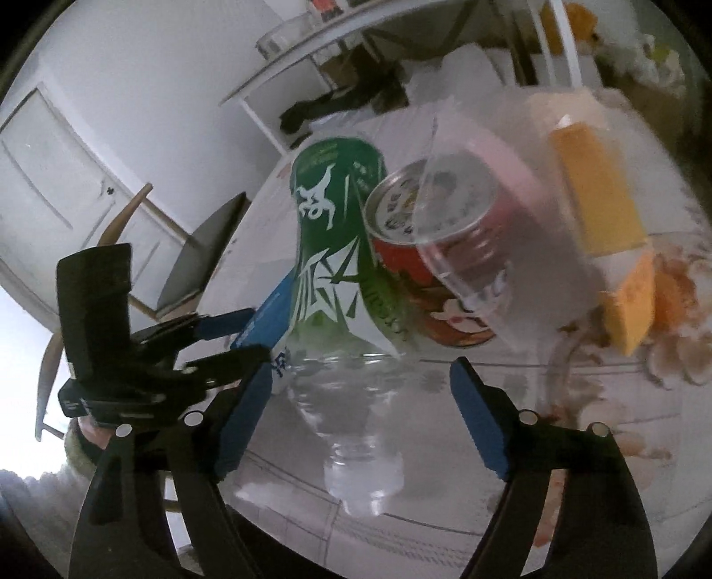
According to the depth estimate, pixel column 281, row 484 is 16.3 centimeters from the camera.
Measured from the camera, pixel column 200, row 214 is 127.6 centimeters away.
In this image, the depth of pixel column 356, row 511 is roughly 13.3 centimeters.
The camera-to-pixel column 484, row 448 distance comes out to 6.9 centimeters.
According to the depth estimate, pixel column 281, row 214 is 39.8 centimeters from the camera.
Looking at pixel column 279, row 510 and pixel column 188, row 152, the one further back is pixel column 188, row 152.
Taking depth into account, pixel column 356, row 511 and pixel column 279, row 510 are 6.6 centimeters apart.
